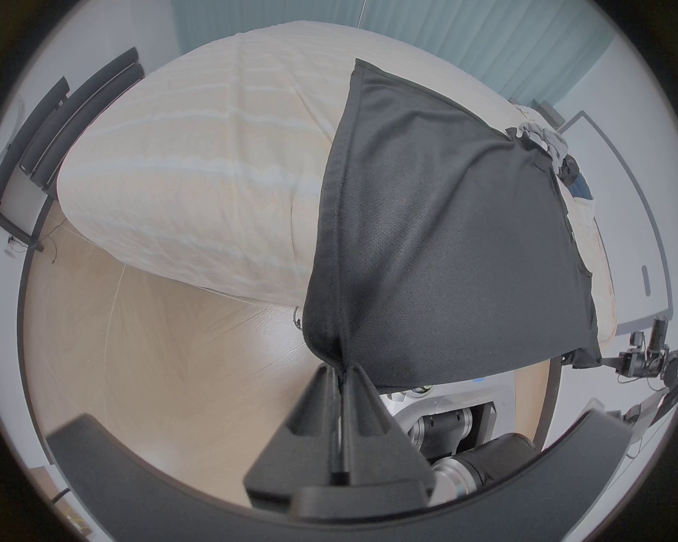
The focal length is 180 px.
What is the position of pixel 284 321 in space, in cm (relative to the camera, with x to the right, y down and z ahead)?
(-15.2, 14.4, 50.3)

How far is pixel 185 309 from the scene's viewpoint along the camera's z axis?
0.449m

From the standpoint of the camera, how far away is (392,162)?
0.489ft

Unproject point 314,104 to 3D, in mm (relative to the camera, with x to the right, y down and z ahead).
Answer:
(-27, -186, 160)

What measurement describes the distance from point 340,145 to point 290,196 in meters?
0.063

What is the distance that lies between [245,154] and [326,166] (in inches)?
2.71

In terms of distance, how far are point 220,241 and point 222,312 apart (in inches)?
17.10

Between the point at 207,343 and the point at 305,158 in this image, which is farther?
the point at 207,343

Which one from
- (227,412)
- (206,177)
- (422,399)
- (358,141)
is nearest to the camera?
(206,177)

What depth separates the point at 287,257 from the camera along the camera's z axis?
14.6 cm

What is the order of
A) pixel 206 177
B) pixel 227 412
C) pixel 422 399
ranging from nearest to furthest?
pixel 206 177, pixel 422 399, pixel 227 412

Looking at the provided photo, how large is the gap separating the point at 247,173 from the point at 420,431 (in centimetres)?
43.4

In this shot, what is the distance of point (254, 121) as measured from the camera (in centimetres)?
14.0

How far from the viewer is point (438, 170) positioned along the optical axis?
0.511 ft

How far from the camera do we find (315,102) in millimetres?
163

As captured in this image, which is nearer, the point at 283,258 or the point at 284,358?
the point at 283,258

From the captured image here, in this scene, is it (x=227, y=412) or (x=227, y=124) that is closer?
(x=227, y=124)

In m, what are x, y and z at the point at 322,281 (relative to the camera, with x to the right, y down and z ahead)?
(-0.010, 0.007, 0.117)

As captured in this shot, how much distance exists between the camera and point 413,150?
0.154m

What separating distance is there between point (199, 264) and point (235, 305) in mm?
345

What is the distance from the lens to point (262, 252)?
14.5cm

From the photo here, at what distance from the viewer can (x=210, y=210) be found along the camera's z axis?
124 millimetres

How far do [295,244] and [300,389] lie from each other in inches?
19.33
